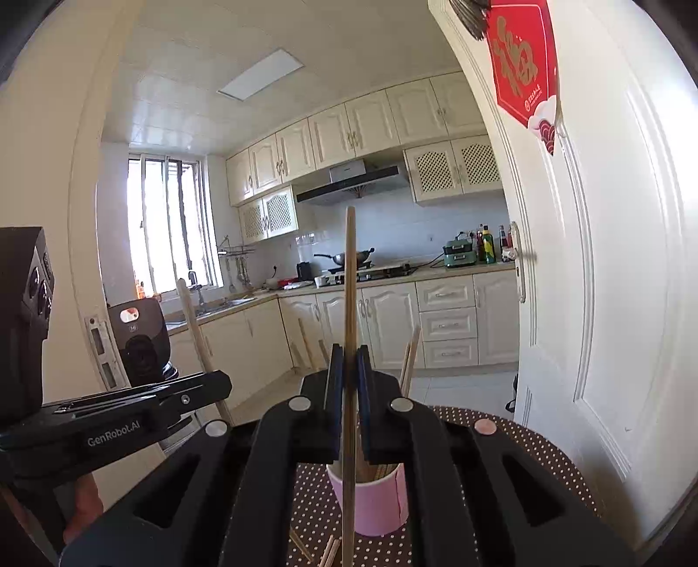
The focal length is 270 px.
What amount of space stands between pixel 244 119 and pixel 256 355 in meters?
1.982

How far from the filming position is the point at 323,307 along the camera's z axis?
2.126 m

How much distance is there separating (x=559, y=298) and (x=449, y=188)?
1575mm

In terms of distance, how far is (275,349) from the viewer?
7.163 ft

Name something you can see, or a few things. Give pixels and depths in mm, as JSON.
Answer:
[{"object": "lighter chopstick", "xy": [349, 279], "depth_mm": 157}, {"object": "pink cup", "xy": [378, 502], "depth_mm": 198}]

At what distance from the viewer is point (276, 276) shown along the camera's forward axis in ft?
9.564

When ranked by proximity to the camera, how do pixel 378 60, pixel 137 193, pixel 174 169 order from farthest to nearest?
pixel 174 169 → pixel 137 193 → pixel 378 60

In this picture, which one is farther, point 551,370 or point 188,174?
point 188,174

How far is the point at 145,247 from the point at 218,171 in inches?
45.12

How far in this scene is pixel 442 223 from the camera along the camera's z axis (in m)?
2.127

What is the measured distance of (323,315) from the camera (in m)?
2.134

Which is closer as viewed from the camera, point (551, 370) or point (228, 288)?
point (551, 370)

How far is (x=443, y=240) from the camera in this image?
84.59 inches

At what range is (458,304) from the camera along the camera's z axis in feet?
5.568

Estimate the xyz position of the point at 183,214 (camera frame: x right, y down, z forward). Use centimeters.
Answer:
(-155.6, -66.7, 214.6)

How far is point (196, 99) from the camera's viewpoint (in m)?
1.372

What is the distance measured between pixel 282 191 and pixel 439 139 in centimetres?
148.5

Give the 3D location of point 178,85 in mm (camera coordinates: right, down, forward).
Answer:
(-1128, -1320, 1140)
